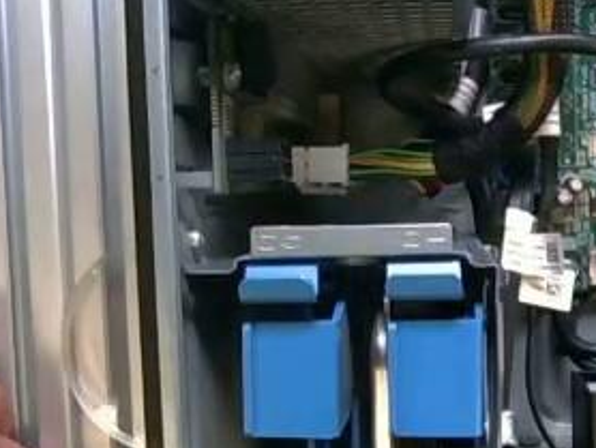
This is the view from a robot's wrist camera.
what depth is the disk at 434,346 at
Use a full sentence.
The camera is separated from the disk at 434,346 by 18.5 cm.

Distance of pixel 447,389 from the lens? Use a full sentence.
In this image, the depth of pixel 447,389 is roughly 18.4 cm.

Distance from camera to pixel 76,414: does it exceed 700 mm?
No.

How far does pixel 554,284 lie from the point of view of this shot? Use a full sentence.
The depth of pixel 554,284 is 25.9 cm.

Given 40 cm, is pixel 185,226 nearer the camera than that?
Yes.

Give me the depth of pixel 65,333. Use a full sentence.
The camera is separated from pixel 65,333 by 37.1 cm.

